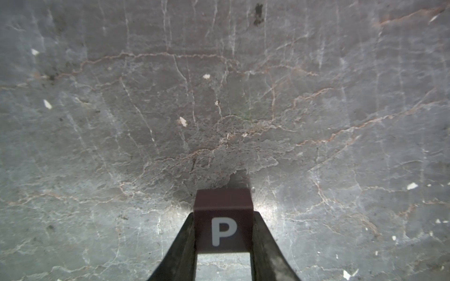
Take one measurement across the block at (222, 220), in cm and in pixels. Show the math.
Actual span ≈ 3.0 cm
Endpoints: (194, 221), (253, 219)
Apparent span = √((253 − 194)² + (221 − 219)²) = 59 px
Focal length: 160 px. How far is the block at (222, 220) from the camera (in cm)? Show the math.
Depth = focal length × actual span ÷ apparent span = 160 × 3.0 ÷ 59 = 8.1 cm
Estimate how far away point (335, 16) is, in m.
0.079
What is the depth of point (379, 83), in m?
0.087
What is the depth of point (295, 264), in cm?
11.3
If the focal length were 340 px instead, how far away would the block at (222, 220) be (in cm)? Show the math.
Depth = focal length × actual span ÷ apparent span = 340 × 3.0 ÷ 59 = 17.3 cm
